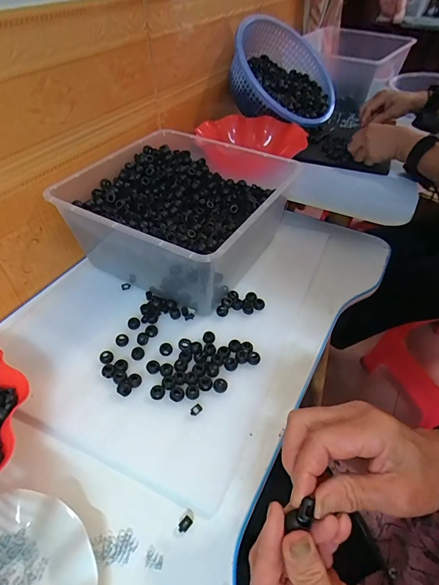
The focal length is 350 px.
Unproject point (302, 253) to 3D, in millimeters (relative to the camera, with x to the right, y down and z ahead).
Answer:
(155, -72, 655)

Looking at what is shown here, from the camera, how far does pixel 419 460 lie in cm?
23.7

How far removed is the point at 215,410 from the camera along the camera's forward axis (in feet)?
1.400

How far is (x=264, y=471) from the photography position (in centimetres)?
38.9

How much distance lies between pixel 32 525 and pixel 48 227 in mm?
404

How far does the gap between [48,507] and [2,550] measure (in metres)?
0.049

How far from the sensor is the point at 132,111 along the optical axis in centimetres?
64.6

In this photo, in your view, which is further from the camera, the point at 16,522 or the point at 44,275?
the point at 44,275

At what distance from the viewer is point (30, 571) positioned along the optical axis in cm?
32.2

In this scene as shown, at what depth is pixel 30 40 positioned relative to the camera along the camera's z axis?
1.430ft

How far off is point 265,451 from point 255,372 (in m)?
0.097

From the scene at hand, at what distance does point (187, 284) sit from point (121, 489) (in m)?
0.261

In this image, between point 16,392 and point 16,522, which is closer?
point 16,522

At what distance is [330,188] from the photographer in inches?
31.51

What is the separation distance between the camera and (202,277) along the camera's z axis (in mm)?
463

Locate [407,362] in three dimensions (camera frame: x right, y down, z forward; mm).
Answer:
(599, 223, 1125)

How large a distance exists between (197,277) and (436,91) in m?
0.738

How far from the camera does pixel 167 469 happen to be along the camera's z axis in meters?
0.386

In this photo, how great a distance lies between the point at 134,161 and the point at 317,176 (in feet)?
1.335

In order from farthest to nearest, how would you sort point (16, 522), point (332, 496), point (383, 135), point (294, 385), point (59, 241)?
point (383, 135) → point (59, 241) → point (294, 385) → point (16, 522) → point (332, 496)

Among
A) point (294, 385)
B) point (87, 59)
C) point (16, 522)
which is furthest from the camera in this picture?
point (87, 59)

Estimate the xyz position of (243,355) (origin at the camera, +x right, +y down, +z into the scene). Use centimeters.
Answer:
(3.3, 8.6, 47.7)

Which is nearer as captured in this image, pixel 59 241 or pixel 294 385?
pixel 294 385
